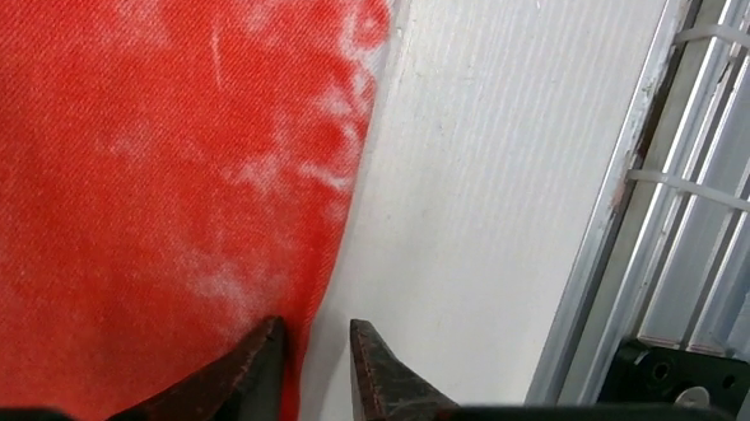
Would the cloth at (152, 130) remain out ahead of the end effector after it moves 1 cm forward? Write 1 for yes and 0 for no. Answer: 1
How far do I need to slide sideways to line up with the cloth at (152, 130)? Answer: Estimate: 4.2 cm to the left.
